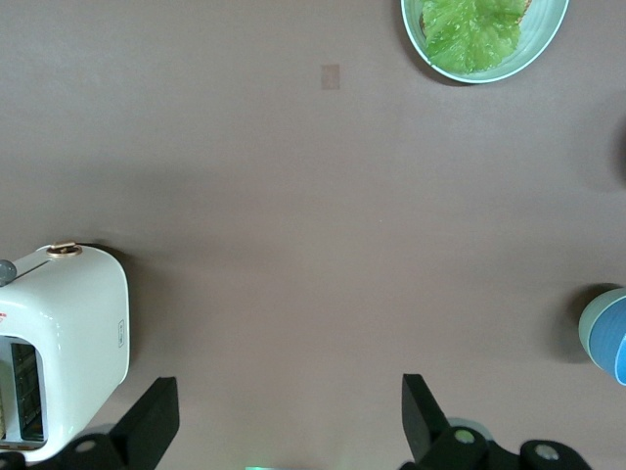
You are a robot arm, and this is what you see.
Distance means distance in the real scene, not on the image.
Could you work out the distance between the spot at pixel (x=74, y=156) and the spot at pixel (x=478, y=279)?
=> Around 23.3 inches
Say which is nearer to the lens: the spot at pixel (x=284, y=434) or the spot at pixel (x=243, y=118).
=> The spot at pixel (x=243, y=118)
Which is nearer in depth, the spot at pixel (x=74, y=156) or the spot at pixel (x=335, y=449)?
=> The spot at pixel (x=74, y=156)
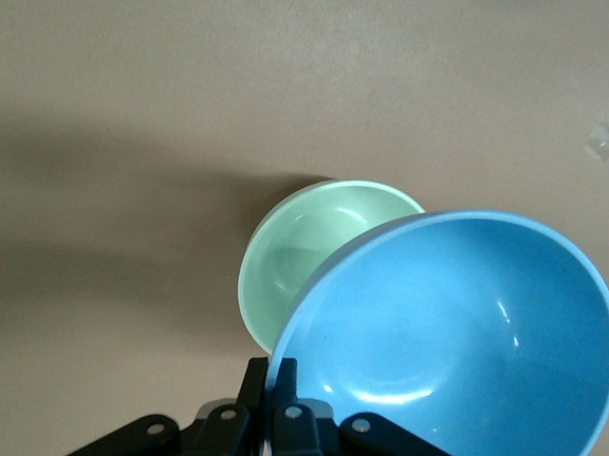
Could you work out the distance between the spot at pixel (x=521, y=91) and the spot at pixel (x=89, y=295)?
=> Around 13.5 inches
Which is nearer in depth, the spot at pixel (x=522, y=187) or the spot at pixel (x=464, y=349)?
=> The spot at pixel (x=464, y=349)
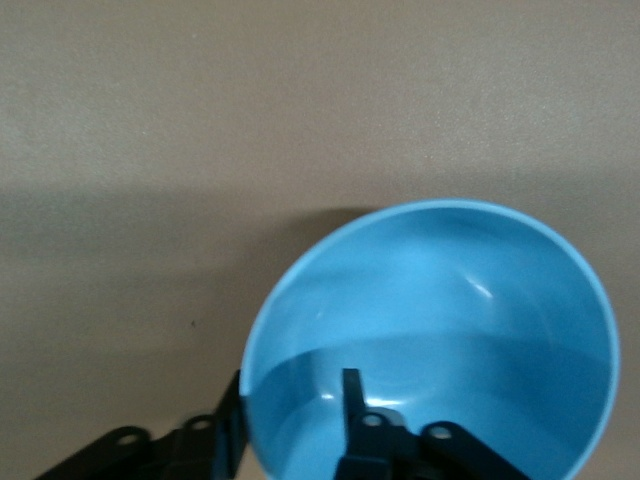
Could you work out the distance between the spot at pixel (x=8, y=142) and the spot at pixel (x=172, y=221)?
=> Around 2.9 inches
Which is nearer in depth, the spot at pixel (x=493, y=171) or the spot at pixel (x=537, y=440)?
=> The spot at pixel (x=537, y=440)
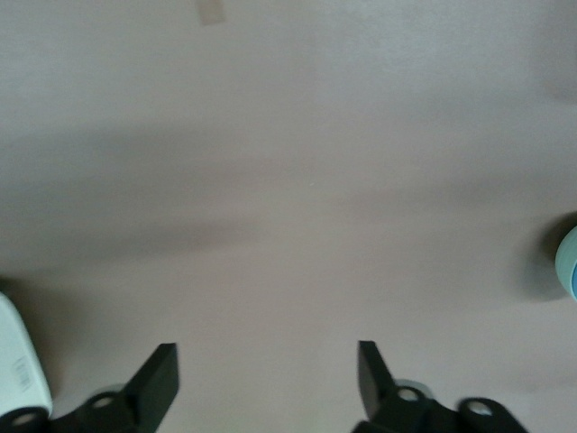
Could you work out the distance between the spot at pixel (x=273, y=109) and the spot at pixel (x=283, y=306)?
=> Around 9.7 inches
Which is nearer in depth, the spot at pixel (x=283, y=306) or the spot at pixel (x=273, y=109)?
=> The spot at pixel (x=273, y=109)
